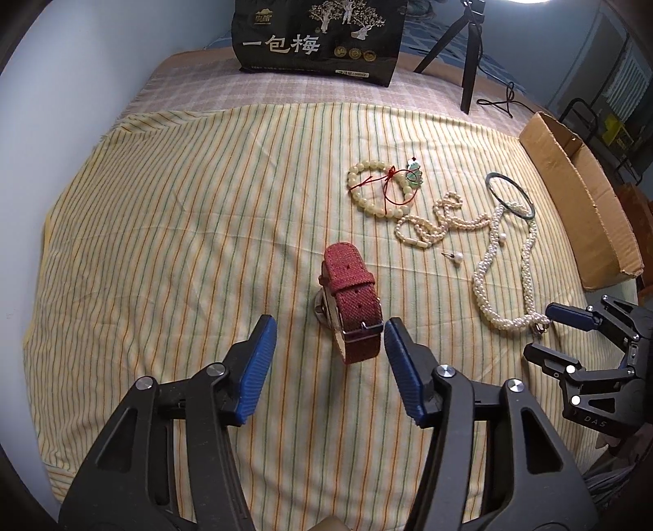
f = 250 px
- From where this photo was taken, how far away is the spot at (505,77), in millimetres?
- About 495 mm from the camera.
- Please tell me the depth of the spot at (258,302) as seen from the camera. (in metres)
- Maybe 0.155 m.
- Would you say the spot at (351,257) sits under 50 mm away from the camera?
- nope
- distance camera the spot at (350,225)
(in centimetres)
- Roughly 18.3 cm from the viewpoint.
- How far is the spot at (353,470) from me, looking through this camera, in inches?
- 4.5 in or so.
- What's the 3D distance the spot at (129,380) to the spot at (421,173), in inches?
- Looks like 11.6 in.
